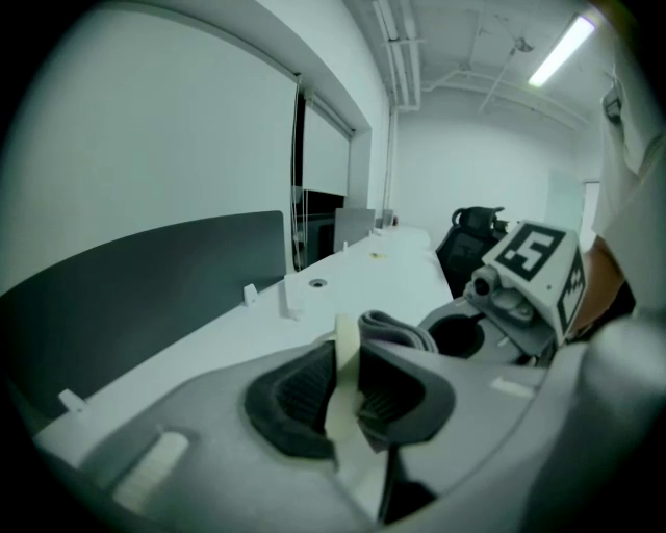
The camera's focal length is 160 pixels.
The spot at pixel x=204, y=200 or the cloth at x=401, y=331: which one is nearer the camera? Comparing how far the spot at pixel x=204, y=200 and the cloth at x=401, y=331 are from the camera, the nearer is the cloth at x=401, y=331.
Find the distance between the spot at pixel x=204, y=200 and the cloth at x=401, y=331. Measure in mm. The spot at pixel x=204, y=200 and the cloth at x=401, y=331 are 604 millimeters apart.
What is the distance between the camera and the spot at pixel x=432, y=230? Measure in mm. The distance from the camera to the spot at pixel x=432, y=230 is 2382 millimeters.
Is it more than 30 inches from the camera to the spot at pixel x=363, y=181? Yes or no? yes
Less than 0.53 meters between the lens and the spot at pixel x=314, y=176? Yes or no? no
